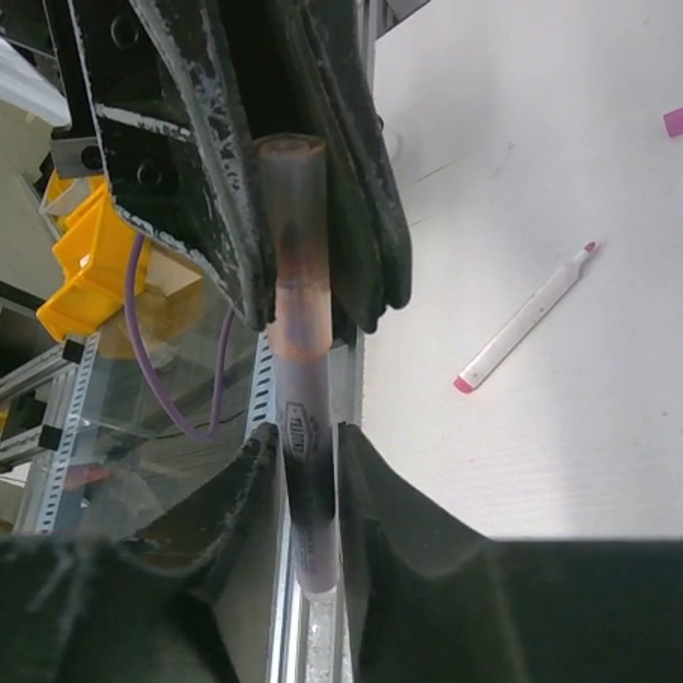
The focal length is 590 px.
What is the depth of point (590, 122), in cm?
36.3
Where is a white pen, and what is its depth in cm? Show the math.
Pixel: (564, 277)
Edges: (459, 390), (596, 244)
Apparent span = sqrt((596 - 459)^2 + (390 - 244)^2) = 200 px
Actual span ≈ 11.1 cm
Distance from the camera = focal length * actual span / apparent span = 590 * 11.1 / 200 = 32.7 cm
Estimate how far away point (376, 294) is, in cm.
9.5
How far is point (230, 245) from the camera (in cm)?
9.0
